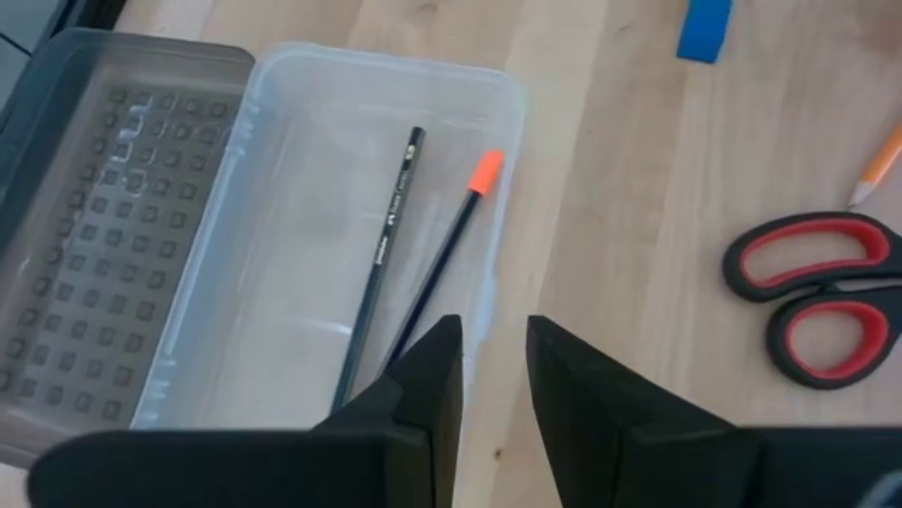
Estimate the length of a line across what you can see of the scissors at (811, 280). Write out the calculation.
Actual span ≈ 7.6 cm
Edges: (811, 213), (811, 387)
Span in pixels = 387 - 213 = 174 px
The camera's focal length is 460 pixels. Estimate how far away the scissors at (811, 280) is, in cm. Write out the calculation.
Distance from the camera = focal length · actual span / span in pixels = 460 · 7.6 / 174 = 20.1 cm
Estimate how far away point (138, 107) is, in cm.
25.9
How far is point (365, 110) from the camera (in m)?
0.24
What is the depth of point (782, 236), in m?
0.21
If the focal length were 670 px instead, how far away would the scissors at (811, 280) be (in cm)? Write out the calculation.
Distance from the camera = focal length · actual span / span in pixels = 670 · 7.6 / 174 = 29.3 cm
